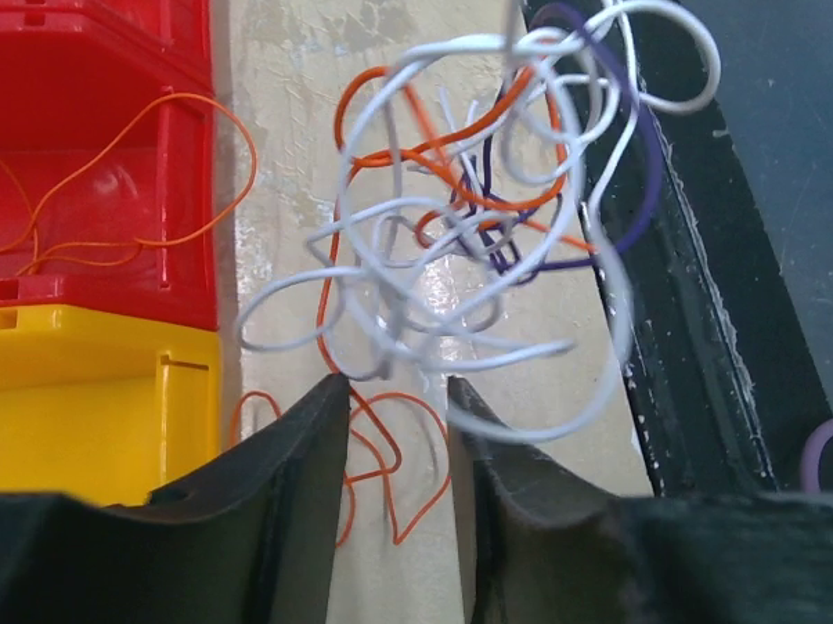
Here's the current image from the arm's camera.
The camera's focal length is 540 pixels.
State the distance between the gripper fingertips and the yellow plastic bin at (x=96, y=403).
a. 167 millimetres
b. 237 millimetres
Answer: a. 167 millimetres
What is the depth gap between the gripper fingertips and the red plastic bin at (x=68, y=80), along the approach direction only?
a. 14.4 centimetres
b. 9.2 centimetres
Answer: a. 14.4 centimetres
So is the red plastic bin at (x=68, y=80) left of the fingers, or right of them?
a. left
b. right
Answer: a. left
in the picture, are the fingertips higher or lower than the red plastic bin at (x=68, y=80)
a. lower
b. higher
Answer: a. lower
